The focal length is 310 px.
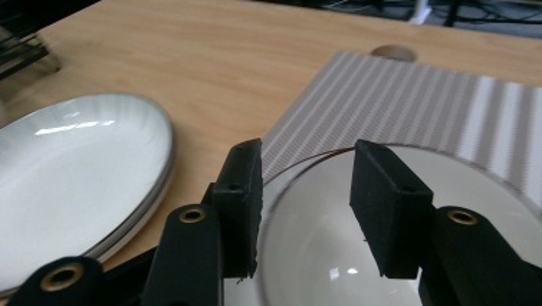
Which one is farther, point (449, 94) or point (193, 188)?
point (449, 94)

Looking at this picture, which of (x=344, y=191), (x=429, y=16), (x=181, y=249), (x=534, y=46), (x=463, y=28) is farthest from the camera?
(x=429, y=16)

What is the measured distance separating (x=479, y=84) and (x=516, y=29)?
159.9 cm

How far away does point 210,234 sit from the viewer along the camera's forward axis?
65 mm

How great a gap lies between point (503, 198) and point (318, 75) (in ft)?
0.769

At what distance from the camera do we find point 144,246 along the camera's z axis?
21.9 cm

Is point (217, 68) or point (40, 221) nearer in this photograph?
point (40, 221)

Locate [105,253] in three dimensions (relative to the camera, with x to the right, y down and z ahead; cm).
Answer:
(-9.8, 6.0, 18.7)

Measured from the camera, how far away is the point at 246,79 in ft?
1.139

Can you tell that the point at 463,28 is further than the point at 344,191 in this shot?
Yes

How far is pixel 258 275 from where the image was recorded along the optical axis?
0.380ft

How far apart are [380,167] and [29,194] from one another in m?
0.282

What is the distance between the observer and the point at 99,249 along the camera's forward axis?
0.594 ft

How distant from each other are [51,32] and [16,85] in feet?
0.527

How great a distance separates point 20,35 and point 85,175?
0.824 feet

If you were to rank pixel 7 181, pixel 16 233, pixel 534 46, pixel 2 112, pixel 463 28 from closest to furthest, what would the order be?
pixel 16 233
pixel 7 181
pixel 2 112
pixel 534 46
pixel 463 28

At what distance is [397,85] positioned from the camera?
0.307m

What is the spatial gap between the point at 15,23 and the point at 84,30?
140 millimetres

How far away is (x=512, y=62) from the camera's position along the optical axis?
12.21 inches

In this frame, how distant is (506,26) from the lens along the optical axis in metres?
1.481

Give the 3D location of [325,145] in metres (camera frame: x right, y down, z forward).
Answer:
(0.046, -0.006, 0.263)

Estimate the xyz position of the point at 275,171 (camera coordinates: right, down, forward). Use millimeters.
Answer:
(4, 15, 251)

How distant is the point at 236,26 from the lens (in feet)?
1.457
